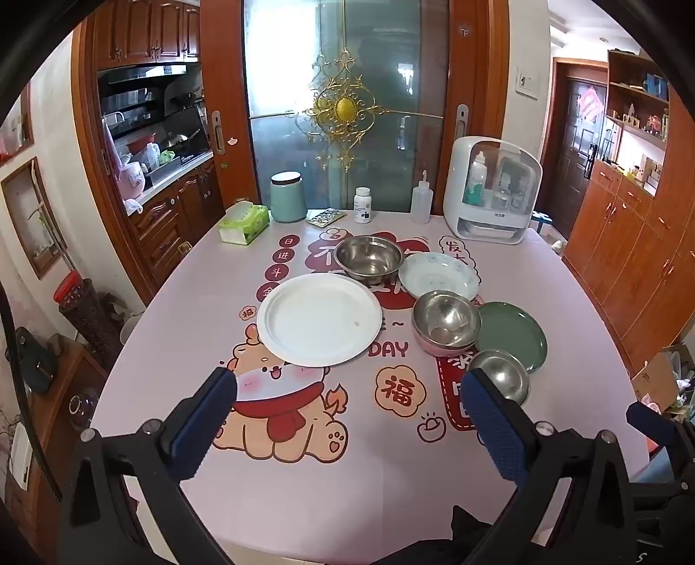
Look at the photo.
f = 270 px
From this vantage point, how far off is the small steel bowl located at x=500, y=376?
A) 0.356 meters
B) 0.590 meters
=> A
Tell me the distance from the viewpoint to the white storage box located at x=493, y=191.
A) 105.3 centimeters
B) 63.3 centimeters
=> B
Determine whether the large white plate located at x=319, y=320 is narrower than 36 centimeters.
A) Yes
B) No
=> A
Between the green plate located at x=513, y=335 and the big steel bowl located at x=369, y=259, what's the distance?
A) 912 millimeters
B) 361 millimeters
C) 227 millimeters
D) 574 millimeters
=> B
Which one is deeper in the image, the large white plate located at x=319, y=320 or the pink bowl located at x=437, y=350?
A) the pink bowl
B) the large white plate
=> B
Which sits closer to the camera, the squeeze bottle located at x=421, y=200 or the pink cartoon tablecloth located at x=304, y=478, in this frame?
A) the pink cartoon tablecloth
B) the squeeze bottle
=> A
